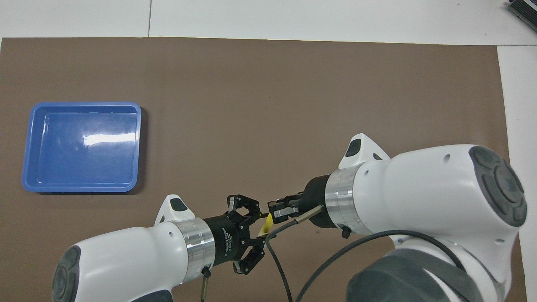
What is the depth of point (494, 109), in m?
0.908
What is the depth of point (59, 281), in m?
0.309
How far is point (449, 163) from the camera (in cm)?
24.9
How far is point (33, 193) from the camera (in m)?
0.853
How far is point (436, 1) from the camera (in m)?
0.963
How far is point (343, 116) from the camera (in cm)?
89.9
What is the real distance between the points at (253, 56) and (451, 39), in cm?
65.1
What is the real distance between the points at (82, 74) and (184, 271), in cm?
82.4
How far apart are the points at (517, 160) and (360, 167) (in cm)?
86.2
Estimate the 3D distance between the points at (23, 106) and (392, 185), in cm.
108.6
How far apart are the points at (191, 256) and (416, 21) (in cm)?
100.3
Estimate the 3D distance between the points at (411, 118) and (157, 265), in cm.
83.7
